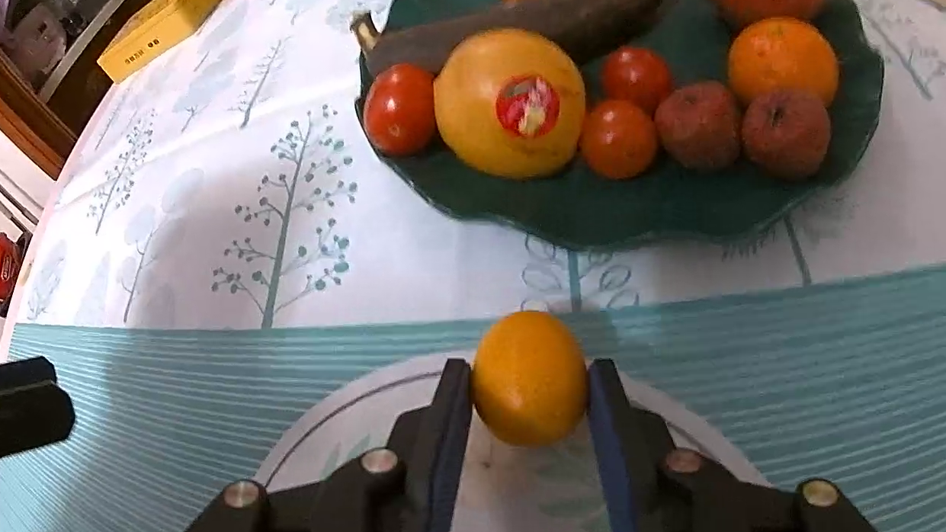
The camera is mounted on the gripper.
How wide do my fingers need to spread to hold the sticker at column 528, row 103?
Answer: 2.0 cm
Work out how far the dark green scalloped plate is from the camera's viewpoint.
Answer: 15.3 cm
